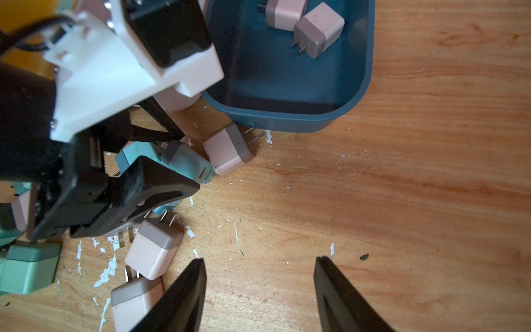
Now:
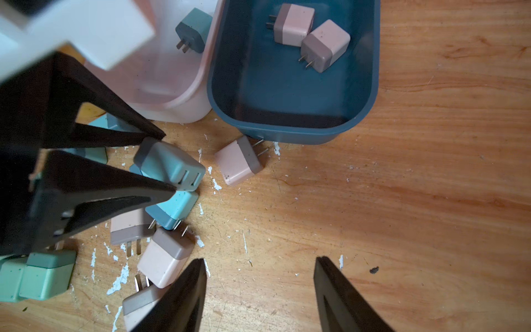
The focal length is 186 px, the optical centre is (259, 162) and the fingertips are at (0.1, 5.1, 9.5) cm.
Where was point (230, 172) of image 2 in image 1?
[219, 161]
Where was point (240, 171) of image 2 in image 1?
[230, 160]
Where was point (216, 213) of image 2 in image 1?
[207, 203]
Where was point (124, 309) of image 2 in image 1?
[112, 301]
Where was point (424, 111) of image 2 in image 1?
[416, 99]
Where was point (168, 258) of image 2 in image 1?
[156, 249]
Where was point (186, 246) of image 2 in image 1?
[174, 235]
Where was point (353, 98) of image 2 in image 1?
[346, 84]
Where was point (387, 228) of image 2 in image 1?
[378, 216]
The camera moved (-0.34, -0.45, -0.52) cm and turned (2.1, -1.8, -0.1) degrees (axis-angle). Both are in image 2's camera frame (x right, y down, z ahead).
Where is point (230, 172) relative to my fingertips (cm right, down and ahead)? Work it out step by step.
Same point in image 1: (219, 161)
Lens distortion: small
Without the rotation = (219, 161) rotated by (-2.1, 1.8, 0.1) degrees = (225, 168)
Disparity in x = 225 - 230 = -5 px, too small to triangulate
Depth by eye ≈ 21.1 cm
Right of the camera = (x - centre x) · depth / focal length = (230 - 259) · 21.1 / 186 = -3.3 cm
Down from the camera = (y - centre y) · depth / focal length = (172 - 162) · 21.1 / 186 = 1.1 cm
Offset = (right, down, depth) - fingertips = (-3.3, 1.1, 21.1) - (0.1, 5.1, 9.5) = (-3.4, -4.0, 11.6) cm
Between the fingers? no
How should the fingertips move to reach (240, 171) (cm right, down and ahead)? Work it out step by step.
Same point in image 1: (230, 160)
Lens distortion: small
Without the rotation = (230, 160) rotated by (-2.1, 1.8, 0.1) degrees = (236, 167)
Disparity in x = 236 - 240 = -4 px, too small to triangulate
Depth by eye ≈ 20.9 cm
Right of the camera = (x - centre x) · depth / focal length = (240 - 259) · 20.9 / 186 = -2.1 cm
Down from the camera = (y - centre y) · depth / focal length = (171 - 162) · 20.9 / 186 = 1.0 cm
Offset = (right, down, depth) - fingertips = (-2.1, 1.0, 20.9) - (0.1, 5.1, 9.5) = (-2.2, -4.1, 11.4) cm
Between the fingers? no
